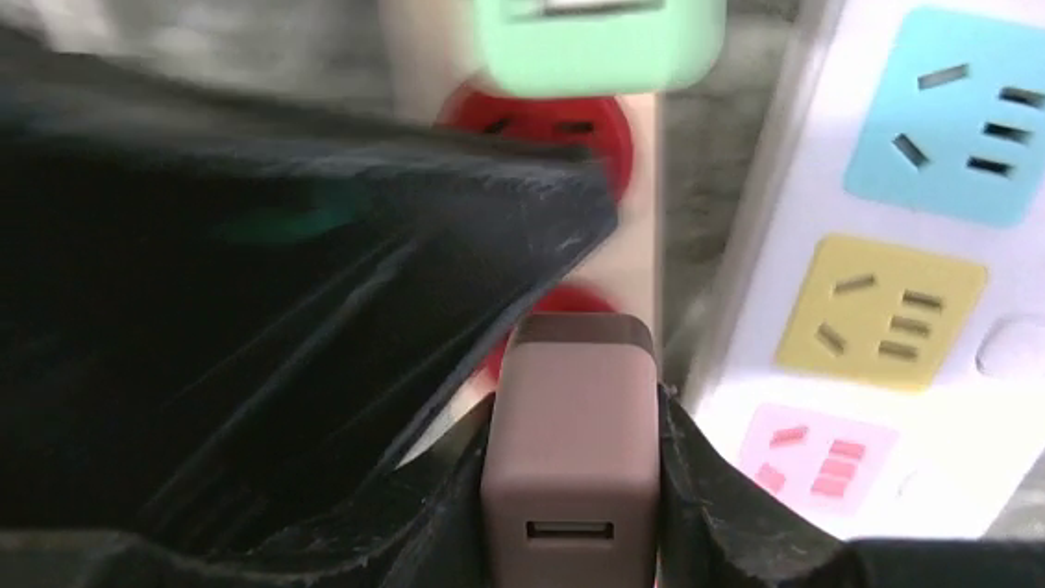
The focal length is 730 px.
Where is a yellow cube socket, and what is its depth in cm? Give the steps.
Location: (881, 311)
Endpoints: (799, 296), (957, 334)
Size in the image = √((957 − 799)² + (334 − 296)²) = 163 px
Real size ≈ 3.3 cm
Distance from the camera = focal length × real size ÷ size in the image = 730 × 3.3 ÷ 163 = 14.8 cm
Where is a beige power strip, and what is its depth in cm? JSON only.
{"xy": [635, 243], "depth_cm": 14.7}
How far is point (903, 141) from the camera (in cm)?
12.8
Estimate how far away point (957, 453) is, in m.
0.164
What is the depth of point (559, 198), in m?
0.121
